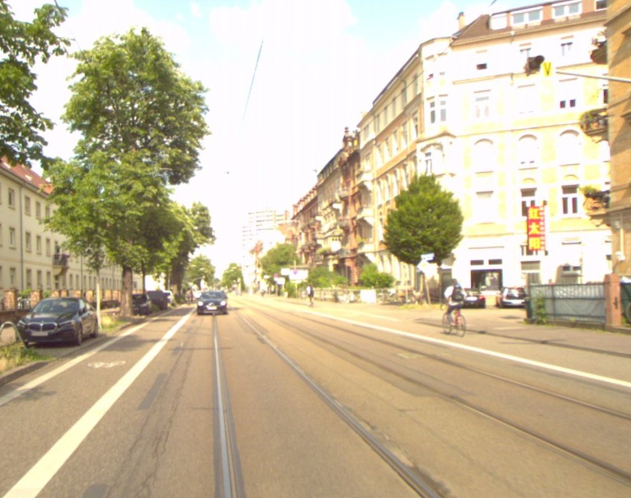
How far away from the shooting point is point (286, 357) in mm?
13483

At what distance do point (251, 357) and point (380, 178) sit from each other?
153 ft

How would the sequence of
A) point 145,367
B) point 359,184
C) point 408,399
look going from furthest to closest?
point 359,184
point 145,367
point 408,399

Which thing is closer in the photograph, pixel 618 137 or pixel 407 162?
pixel 618 137

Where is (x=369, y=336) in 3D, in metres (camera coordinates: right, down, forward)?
(1.60, 2.95, 18.63)

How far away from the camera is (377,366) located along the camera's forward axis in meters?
11.9

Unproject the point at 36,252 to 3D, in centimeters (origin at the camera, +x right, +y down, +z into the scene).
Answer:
(-2348, 17, 4234)

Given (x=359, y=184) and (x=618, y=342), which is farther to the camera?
(x=359, y=184)

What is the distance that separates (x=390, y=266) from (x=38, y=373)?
154 feet

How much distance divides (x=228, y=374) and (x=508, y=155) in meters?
37.6

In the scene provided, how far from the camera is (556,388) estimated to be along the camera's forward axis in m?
9.49

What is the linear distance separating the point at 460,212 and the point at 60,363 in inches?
1223

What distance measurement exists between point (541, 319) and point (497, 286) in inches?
948

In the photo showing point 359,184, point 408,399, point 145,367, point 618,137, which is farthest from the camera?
point 359,184

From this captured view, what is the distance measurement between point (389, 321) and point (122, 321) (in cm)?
1290

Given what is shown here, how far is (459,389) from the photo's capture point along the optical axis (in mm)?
9221

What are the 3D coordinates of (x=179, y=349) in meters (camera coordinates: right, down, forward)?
(-3.80, 2.77, 14.45)

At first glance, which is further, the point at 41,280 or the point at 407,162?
the point at 407,162

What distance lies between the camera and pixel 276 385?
9.56 meters

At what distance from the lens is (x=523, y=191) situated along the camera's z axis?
4394 cm

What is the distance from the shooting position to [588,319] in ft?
59.5

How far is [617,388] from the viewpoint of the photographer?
31.4 ft

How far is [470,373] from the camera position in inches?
431
